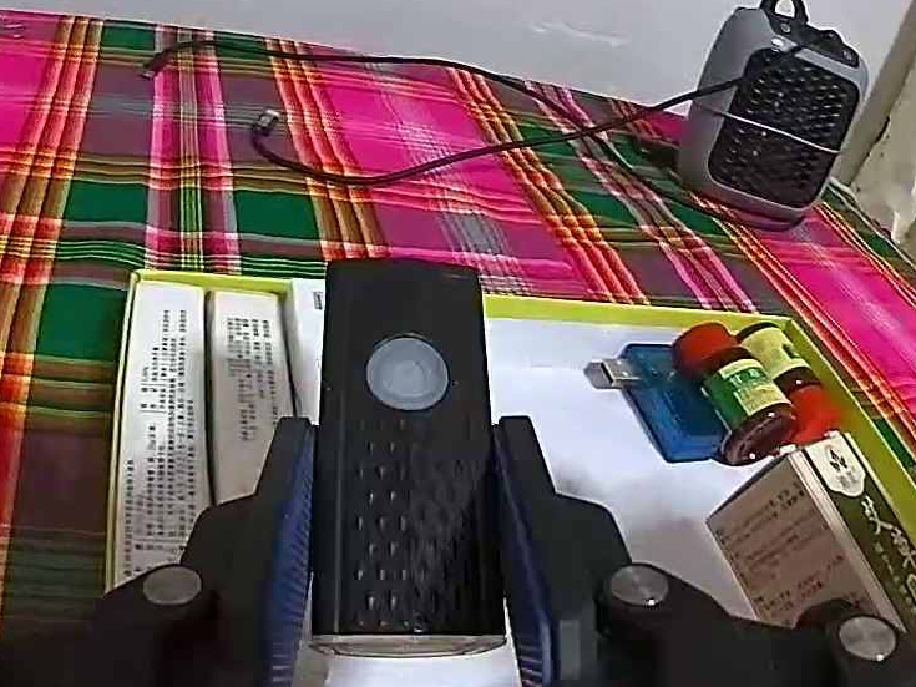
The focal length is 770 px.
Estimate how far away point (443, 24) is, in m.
0.684
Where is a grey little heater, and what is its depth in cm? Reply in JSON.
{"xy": [762, 147], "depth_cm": 46.5}
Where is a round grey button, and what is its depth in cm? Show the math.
Position in the image: (401, 373)
Opposite edges: (375, 347), (439, 400)
Size in the image = √((439 - 375)² + (400 - 347)²) = 83 px
Real size ≈ 1.3 cm
Distance = focal length · real size / size in the image = 770 · 1.3 / 83 = 12.1 cm
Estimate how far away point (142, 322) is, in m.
0.209
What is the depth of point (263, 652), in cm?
7.2
